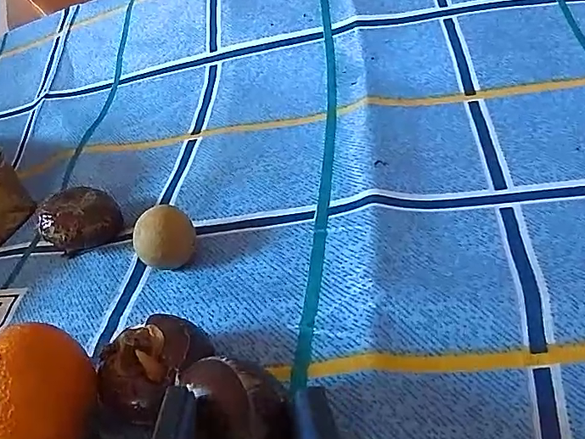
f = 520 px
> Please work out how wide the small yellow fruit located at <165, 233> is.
0.026m
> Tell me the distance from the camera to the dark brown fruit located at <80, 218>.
0.230m
